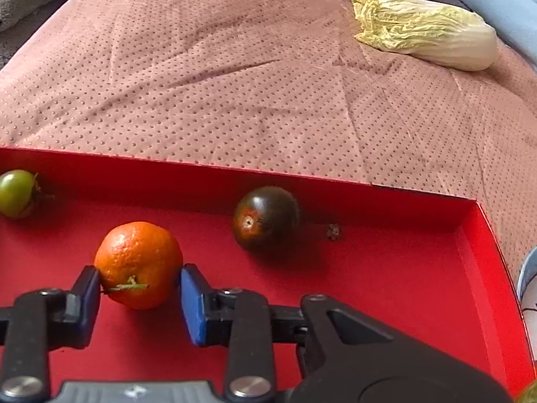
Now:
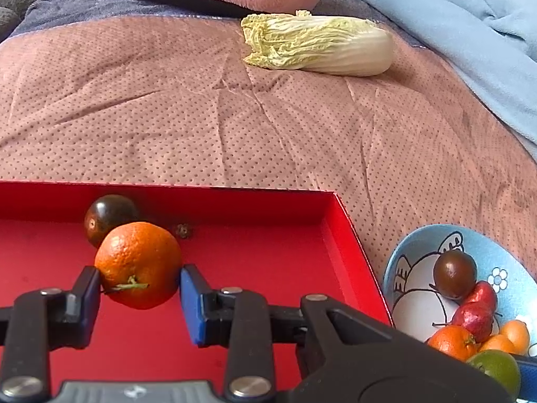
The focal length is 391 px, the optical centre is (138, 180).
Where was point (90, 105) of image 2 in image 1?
[207, 68]
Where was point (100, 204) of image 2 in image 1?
[256, 198]
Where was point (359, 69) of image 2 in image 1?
[464, 62]
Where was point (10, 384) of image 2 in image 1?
on the gripper
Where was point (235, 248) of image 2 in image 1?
[385, 256]
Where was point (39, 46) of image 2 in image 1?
out of view
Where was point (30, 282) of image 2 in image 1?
hidden
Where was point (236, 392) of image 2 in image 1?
on the gripper
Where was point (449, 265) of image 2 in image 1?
out of view
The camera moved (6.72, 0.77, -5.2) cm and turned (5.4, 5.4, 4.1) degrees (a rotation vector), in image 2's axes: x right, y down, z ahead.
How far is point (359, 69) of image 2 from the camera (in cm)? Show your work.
Same point in image 1: (464, 62)
Lens distortion: too large to triangulate
Depth ≈ 43.4 cm
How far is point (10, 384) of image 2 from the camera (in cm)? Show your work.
Same point in image 1: it moves with the camera, so can't triangulate
Depth ≈ 6.0 cm
